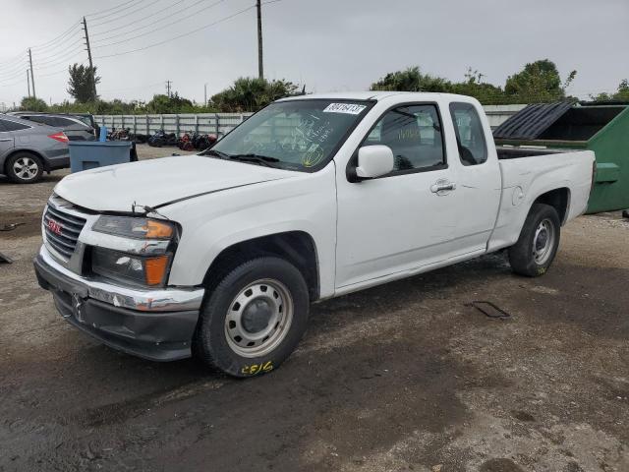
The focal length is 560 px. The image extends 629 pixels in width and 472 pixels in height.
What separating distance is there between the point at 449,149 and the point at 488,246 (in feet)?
3.64

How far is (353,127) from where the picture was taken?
156 inches

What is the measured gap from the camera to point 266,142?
431 centimetres

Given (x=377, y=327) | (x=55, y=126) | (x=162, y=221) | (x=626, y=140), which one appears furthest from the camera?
(x=55, y=126)

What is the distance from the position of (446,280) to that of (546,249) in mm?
1186

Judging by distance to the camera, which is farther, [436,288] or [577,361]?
[436,288]

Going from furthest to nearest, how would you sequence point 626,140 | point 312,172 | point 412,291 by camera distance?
point 626,140
point 412,291
point 312,172

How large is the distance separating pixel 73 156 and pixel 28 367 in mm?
5550

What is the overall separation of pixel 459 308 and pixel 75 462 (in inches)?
133

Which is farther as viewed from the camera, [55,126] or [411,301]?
[55,126]

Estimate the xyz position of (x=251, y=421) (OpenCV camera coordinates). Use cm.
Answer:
(-35, 103, 311)

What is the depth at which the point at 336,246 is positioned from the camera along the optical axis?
378cm

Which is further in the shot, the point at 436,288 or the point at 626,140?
the point at 626,140

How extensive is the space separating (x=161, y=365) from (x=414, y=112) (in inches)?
106

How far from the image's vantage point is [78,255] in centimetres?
322

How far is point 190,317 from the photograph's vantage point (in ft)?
10.1

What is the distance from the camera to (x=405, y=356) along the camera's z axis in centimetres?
397

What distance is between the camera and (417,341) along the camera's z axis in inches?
166

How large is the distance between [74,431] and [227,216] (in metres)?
1.41

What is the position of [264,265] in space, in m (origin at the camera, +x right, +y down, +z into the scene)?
(-0.30, 0.18, 3.40)

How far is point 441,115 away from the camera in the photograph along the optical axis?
181 inches

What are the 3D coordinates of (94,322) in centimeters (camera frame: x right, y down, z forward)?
(-125, 49, 317)

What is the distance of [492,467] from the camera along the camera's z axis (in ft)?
9.04
